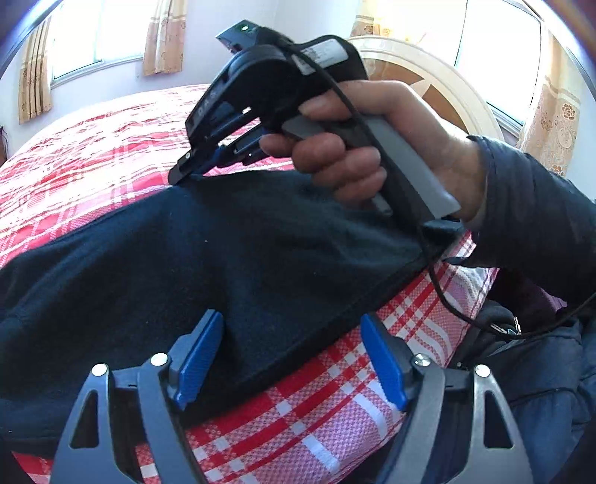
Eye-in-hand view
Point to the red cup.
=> I don't see the red cup anywhere in the frame.
How far is the surface at <297, 142> from where the picture was taken (cm)?
=> about 12 centimetres
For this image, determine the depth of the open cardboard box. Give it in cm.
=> No open cardboard box in view, so I can't say.
Of the surface at <224, 378> and the surface at <431, 302>, which sits deeper in the scene?
=> the surface at <431, 302>
